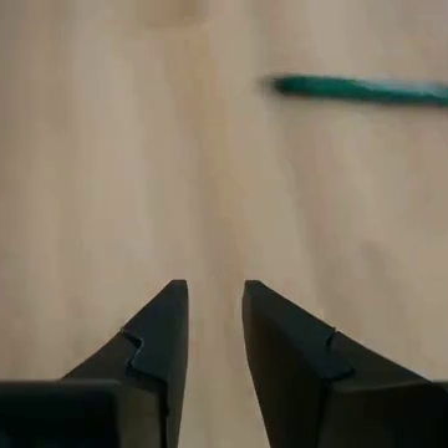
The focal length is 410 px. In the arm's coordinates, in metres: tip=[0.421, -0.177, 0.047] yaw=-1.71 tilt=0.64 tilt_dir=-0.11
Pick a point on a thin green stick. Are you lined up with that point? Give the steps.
Thin green stick: pixel (371, 87)
Where the gripper would land if lowered straight down: (210, 309)
Gap right in the picture ~ 0.069 m
Gap up in the picture ~ 0.090 m
Picture right, in the arm's axes = (cos(yaw), sin(yaw)) = (cos(-1.71), sin(-1.71)) = (-0.139, -0.990)
Picture up, in the arm's axes = (-sin(yaw), cos(yaw)) = (0.990, -0.139)
Move = gap right * picture right + gap up * picture up = 0.069 * (-0.139, -0.990) + 0.090 * (0.990, -0.139) = (0.080, -0.081) m
Target = tip + move = (0.421, -0.177) + (0.080, -0.081) = (0.501, -0.258) m
Length of the move = sqrt(0.080**2 + (-0.081)**2) = 0.114 m
Lined up (within 0.02 m)? 0.114 >= 0.02, so no
